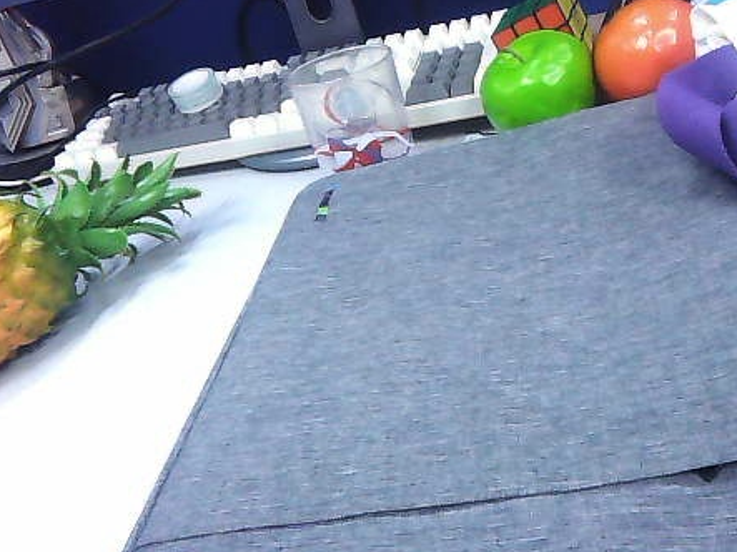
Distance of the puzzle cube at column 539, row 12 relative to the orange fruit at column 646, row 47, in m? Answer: approx 0.115 m
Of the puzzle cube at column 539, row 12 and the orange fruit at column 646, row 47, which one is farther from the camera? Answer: Farther: the puzzle cube
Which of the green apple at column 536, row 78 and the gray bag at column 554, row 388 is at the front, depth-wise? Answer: The gray bag.
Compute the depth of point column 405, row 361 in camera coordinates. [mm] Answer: The camera is 349 mm from point column 405, row 361.
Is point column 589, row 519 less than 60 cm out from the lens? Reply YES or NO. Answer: YES
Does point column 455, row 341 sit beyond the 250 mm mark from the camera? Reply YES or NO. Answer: YES
